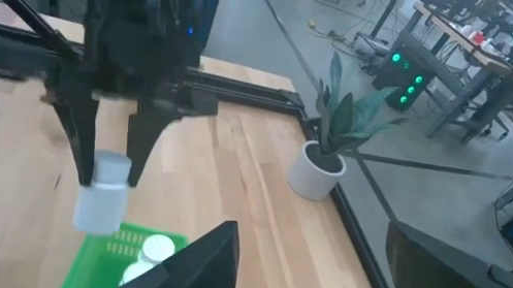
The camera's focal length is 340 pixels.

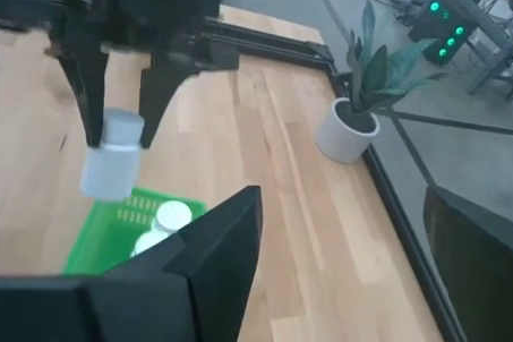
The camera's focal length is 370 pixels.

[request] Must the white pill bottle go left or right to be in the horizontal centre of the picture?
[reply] right
